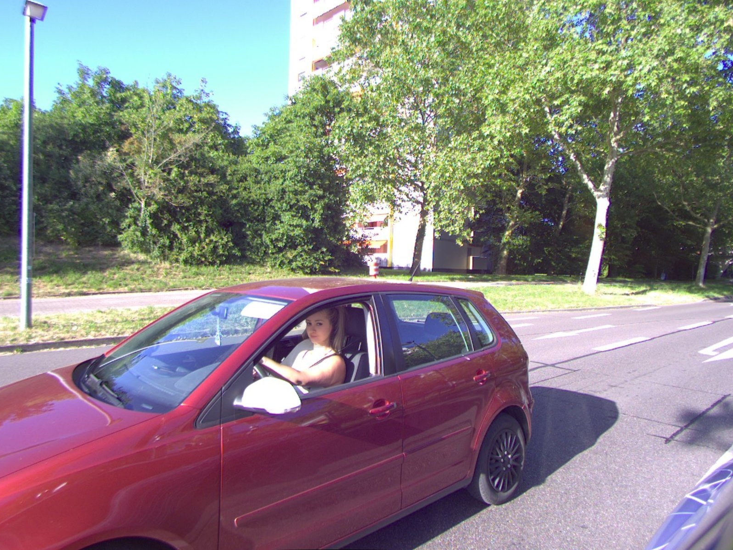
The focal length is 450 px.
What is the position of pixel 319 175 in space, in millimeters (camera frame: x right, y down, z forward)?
(-2486, -4920, 23312)

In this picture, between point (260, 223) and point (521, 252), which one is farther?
point (521, 252)

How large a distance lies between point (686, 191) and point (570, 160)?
1858cm

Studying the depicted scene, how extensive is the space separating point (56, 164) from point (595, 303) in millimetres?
24291

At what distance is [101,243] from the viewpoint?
731 inches

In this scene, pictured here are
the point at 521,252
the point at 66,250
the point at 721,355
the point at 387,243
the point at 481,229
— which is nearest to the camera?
the point at 721,355

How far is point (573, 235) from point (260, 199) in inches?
1262

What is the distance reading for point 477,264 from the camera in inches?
2002

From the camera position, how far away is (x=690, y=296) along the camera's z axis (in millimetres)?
27109

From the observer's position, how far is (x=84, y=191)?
18699mm

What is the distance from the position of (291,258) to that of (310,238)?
146 centimetres

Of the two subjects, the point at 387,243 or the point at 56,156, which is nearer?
the point at 56,156

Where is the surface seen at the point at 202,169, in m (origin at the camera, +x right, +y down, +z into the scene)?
(-8.20, -5.04, 22.04)

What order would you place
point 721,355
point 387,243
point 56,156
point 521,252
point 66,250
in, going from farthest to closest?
1. point 387,243
2. point 521,252
3. point 56,156
4. point 66,250
5. point 721,355

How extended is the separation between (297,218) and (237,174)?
12.4ft

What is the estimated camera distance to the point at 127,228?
60.3ft

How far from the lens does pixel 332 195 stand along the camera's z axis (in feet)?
77.3

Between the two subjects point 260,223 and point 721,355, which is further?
point 260,223

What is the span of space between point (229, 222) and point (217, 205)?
13.5 feet

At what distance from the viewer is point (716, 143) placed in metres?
23.4

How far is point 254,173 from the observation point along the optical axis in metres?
22.7

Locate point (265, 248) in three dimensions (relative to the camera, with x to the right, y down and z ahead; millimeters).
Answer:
(-5197, -1296, 22873)

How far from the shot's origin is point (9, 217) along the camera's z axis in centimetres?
1709
